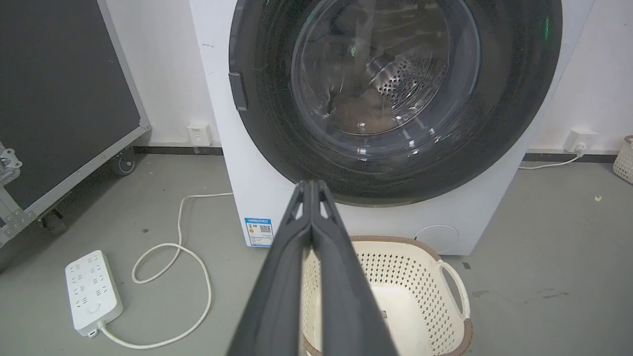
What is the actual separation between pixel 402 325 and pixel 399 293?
2.85 inches

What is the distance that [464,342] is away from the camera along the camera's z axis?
1.195 ft

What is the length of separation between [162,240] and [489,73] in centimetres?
92.3

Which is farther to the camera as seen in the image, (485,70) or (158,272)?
(158,272)

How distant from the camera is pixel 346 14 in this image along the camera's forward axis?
377 millimetres

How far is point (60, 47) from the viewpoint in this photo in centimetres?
68.3

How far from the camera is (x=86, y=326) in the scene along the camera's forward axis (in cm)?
51.0

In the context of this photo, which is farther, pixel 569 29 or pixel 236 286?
pixel 236 286

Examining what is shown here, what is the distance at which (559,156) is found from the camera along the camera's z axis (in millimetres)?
1036

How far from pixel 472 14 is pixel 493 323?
0.63 m

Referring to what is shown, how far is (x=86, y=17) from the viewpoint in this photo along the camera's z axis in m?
0.76

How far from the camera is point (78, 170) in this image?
77.2 cm

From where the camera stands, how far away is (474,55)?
37.4cm

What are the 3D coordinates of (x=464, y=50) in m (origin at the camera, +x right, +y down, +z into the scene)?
(0.240, -0.199, 0.384)

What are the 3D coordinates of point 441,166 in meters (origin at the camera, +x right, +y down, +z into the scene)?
(0.229, -0.010, 0.442)

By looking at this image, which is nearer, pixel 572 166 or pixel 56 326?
pixel 56 326

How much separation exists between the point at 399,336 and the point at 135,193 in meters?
1.05

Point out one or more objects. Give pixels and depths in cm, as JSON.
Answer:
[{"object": "steel drum", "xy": [403, 81], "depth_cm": 43.9}]
